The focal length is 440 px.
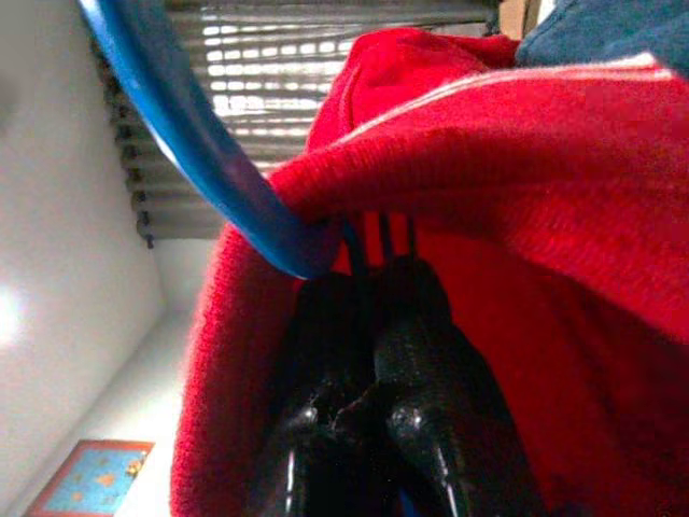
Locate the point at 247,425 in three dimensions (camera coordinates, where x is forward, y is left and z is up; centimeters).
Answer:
(7.0, 1.6, -2.7)

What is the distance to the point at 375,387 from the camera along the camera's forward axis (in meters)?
0.063

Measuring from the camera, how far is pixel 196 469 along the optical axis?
0.068 metres

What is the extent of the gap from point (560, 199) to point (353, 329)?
0.121 feet

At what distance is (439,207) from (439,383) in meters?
0.026

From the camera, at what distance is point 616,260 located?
0.064 metres

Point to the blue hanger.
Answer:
(205, 162)

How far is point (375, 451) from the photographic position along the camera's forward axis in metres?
0.060

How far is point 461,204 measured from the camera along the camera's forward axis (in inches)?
2.57

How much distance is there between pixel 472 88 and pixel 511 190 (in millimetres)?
33

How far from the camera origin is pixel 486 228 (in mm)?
69

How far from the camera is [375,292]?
0.077 metres

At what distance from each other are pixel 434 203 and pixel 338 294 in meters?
0.023

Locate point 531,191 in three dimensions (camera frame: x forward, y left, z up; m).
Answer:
(0.063, -0.027, 0.009)

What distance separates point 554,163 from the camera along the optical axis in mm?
61
